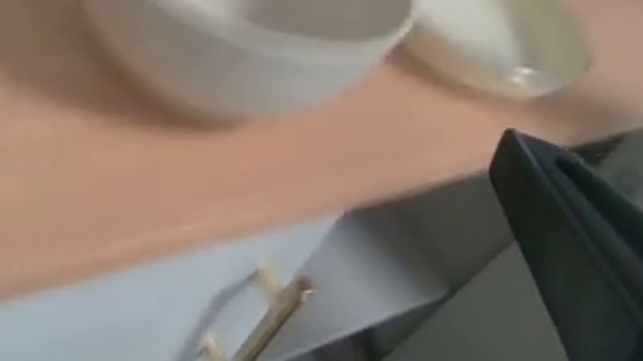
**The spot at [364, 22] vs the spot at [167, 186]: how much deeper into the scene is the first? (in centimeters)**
7.0 cm

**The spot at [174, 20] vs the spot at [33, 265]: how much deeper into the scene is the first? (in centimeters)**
3.6 cm

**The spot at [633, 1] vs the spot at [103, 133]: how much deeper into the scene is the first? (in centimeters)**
38.3 cm

